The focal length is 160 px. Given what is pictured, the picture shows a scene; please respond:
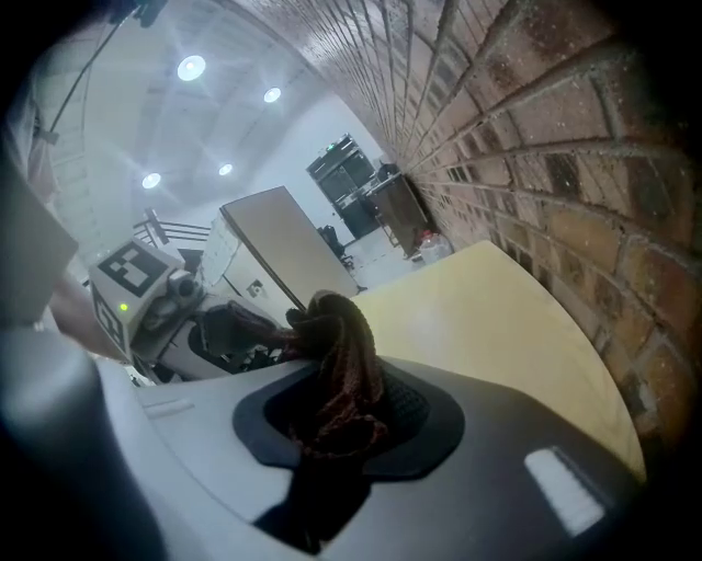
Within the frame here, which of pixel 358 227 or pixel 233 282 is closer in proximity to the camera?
pixel 233 282

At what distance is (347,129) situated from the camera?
3.62 meters

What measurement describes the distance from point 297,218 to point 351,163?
10.943 feet

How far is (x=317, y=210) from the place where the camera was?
4944 millimetres

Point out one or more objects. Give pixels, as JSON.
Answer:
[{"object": "brown cloth", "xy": [342, 356]}]

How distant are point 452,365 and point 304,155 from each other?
5.55 m

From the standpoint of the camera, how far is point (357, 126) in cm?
351.7

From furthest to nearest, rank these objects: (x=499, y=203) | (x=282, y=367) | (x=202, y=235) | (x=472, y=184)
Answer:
(x=202, y=235), (x=472, y=184), (x=499, y=203), (x=282, y=367)

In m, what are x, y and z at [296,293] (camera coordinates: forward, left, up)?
(1.700, 0.587, -0.200)

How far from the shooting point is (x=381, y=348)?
1.109 feet

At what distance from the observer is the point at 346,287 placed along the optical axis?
7.567 feet

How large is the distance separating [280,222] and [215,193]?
4646mm

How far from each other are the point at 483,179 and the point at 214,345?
528mm

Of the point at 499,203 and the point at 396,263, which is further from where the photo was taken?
the point at 396,263

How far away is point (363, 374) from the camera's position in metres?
0.07

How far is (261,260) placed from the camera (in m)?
1.49

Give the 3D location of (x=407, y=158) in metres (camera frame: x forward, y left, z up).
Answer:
(1.060, -0.415, 0.870)

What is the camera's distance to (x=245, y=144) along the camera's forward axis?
3862 millimetres
